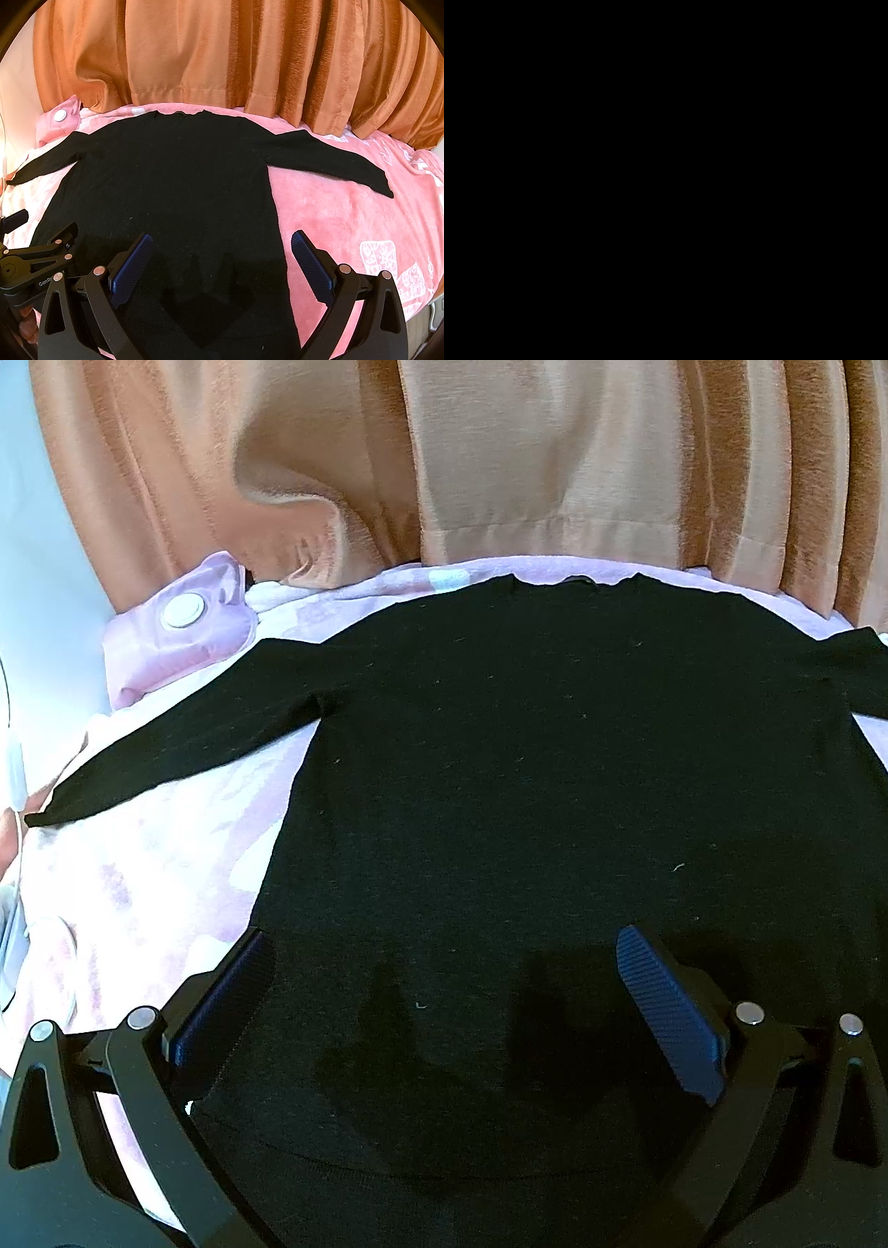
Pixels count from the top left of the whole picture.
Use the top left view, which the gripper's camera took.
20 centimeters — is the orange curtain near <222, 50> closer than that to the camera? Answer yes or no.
no
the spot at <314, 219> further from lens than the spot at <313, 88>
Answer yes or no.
no
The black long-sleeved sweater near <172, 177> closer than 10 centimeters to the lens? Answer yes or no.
no
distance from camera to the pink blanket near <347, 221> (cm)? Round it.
I'd estimate 22 centimeters.
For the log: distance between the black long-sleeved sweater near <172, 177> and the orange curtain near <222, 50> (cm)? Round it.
Around 37 centimeters.
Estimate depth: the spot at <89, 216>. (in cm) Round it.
Close to 18 centimeters.
